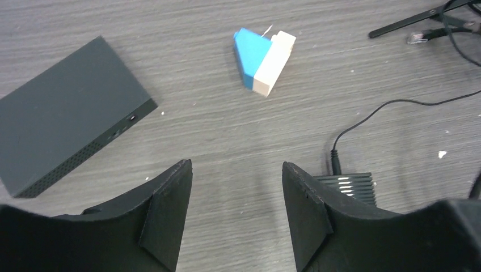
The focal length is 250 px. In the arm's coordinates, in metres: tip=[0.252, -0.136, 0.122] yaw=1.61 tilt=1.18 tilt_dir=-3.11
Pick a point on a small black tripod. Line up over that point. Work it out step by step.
Small black tripod: at (465, 26)
Where the gripper would land: (235, 186)
Gap right in the image ≈ 0.251 m
Gap up in the image ≈ 0.168 m
Image right, in the arm's axes = (cos(yaw), sin(yaw)) = (cos(1.61), sin(1.61)) = (-0.039, 0.999)
Image up, in the arm's axes = (-sin(yaw), cos(yaw)) = (-0.999, -0.039)
Move = gap right × image right + gap up × image up = 0.251 × (-0.039, 0.999) + 0.168 × (-0.999, -0.039) = (-0.178, 0.244) m
Target = tip + move = (0.252, -0.136) + (-0.178, 0.244) = (0.074, 0.108) m
Length of the move = √((-0.178)² + 0.244²) = 0.302 m
Lined up before the move (within 0.02 m)? 0.302 ≥ 0.02, so no
